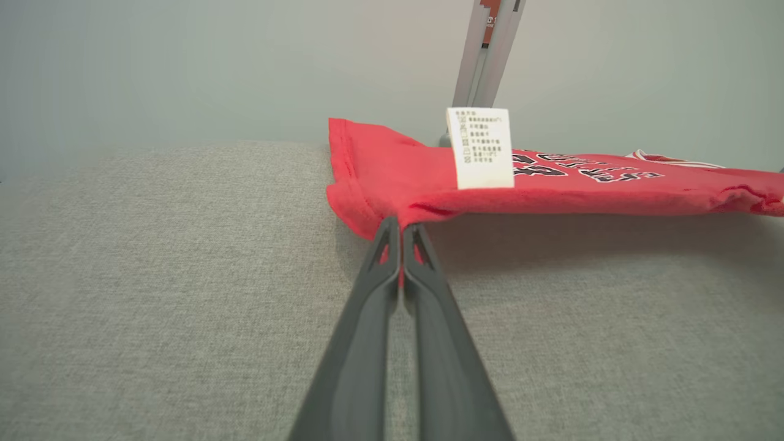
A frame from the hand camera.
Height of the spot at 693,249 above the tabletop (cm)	0.0
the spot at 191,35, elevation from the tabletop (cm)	2.6
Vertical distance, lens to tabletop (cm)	14.2
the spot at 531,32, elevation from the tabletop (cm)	6.3
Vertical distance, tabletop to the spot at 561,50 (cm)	3.9
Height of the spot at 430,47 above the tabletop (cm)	2.5
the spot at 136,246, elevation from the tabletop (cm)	0.0
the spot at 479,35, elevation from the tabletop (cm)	4.9
